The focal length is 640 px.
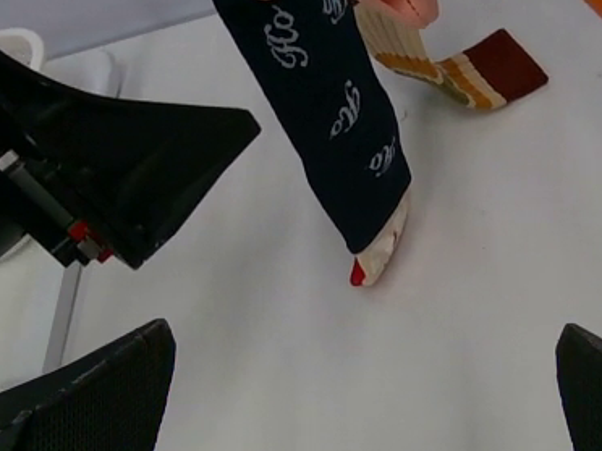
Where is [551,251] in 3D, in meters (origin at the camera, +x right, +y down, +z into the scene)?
(0.163, 0.017, 0.397)

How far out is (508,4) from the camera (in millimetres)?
535

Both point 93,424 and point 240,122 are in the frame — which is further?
point 240,122

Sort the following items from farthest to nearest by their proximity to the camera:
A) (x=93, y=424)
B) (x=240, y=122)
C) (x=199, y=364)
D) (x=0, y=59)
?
(x=199, y=364)
(x=240, y=122)
(x=0, y=59)
(x=93, y=424)

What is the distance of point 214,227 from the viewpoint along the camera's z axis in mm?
523

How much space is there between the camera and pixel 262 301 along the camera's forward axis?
0.464 m

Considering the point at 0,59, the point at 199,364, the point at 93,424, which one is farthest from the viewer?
the point at 199,364

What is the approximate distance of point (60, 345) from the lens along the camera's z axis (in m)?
0.509

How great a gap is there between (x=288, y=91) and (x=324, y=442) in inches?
8.40

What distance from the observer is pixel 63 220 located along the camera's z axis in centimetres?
26.4

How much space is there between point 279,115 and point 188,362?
214mm

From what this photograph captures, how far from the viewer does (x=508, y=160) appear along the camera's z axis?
1.470 feet

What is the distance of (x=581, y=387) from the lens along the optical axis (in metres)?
0.125

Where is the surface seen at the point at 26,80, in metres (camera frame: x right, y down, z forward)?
(-0.092, -0.049, 0.228)

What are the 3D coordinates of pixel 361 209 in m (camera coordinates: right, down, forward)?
(0.036, -0.009, 0.376)

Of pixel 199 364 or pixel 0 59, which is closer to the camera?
pixel 0 59

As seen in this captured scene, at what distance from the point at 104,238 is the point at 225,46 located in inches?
17.40

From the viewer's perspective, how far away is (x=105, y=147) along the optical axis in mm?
250

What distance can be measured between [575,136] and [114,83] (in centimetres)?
45.6

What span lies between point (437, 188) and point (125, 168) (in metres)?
0.263

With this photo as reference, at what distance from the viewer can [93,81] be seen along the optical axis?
2.189ft

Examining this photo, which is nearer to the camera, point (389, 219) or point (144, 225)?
point (144, 225)

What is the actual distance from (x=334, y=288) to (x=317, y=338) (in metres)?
0.038
